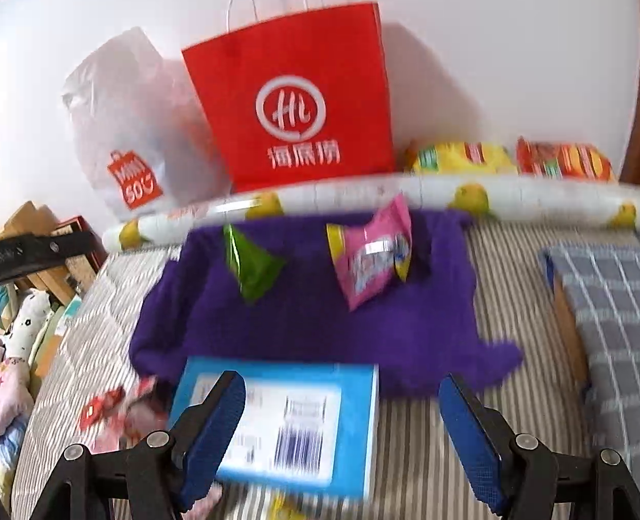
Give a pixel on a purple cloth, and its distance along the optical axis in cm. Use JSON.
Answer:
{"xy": [316, 314], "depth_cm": 31.1}

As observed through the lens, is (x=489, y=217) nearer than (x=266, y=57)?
No

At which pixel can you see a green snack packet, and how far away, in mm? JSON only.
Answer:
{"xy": [250, 265], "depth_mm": 332}

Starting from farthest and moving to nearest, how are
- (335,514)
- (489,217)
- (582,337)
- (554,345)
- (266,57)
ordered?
(489,217) → (266,57) → (554,345) → (582,337) → (335,514)

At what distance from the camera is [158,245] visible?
461 millimetres

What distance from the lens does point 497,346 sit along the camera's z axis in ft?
0.66

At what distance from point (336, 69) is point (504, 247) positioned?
28.0cm

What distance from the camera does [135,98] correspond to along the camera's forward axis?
1.049ft

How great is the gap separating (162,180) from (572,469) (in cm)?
49.1

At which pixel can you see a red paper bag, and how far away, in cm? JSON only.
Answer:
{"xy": [295, 98], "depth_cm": 33.3}

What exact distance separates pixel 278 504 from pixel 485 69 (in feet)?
1.86

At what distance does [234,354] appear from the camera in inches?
11.57

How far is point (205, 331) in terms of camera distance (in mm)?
322

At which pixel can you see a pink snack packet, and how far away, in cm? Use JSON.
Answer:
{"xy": [373, 258], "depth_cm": 29.0}

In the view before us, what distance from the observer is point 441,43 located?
0.35 meters

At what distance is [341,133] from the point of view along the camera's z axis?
1.175 ft

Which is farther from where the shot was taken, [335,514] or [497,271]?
[497,271]

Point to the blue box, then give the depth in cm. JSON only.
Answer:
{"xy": [285, 422], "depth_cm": 18.3}

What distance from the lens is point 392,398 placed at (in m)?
0.23

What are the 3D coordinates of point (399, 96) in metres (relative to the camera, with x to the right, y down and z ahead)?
(0.113, -0.248, 0.421)

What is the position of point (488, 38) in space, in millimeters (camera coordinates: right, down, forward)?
(228, -327, 323)

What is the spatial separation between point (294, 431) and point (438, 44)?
0.49m
